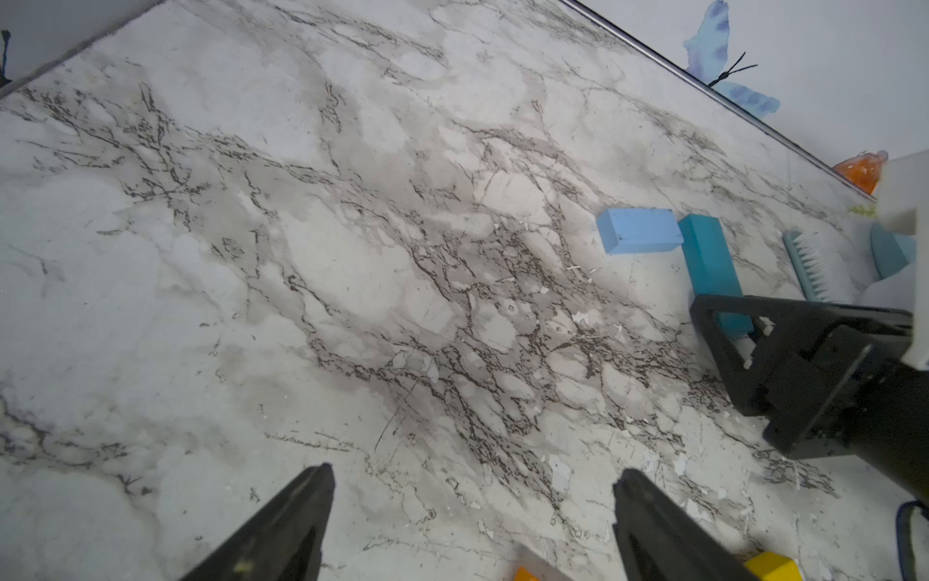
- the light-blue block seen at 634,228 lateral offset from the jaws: 12 centimetres to the right
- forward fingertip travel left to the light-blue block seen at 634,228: 17 centimetres
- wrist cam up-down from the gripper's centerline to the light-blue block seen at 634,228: 2 centimetres up
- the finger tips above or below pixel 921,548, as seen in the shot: above
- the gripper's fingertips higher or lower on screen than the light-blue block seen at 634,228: lower
